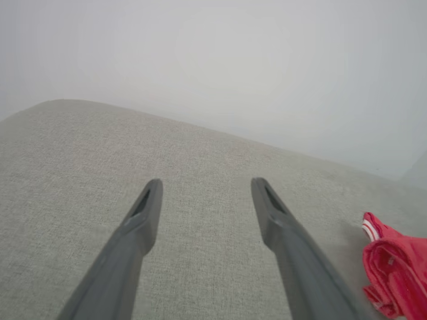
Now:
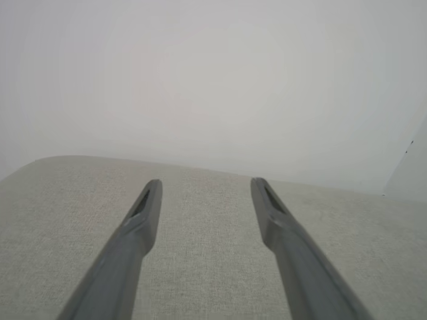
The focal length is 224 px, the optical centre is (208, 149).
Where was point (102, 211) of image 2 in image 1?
[115, 157]
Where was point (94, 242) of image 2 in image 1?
[106, 186]
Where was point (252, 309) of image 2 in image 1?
[270, 274]
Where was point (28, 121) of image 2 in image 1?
[39, 60]
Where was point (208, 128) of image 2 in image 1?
[229, 89]
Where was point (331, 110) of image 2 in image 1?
[364, 86]
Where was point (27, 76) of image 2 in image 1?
[40, 8]
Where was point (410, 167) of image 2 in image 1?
out of view
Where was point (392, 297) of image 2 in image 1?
hidden
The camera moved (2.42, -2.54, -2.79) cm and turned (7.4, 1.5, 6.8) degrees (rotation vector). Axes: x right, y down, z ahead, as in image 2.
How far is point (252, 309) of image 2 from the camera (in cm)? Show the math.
Same point in image 1: (270, 274)
Lens distortion: small
Corrected for the turn = (270, 274) rotated by (-7.4, -1.5, -6.8) degrees = (286, 305)
Disparity in x = 286 - 252 = 34 px
Pixels from centre = 286 - 208 = 78 px
Depth = (focal length · move right - pixels from centre · move ahead) / disparity = (224 · 2.42 - 78 · (-2.79)) / 34 = (542.08 - (-217.62)) / 34 = 759.7 / 34 = 22.3 cm
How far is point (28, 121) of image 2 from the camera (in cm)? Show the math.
Same point in image 1: (39, 60)
Lens distortion: too large to triangulate
Estimated depth ≈ 58.3 cm
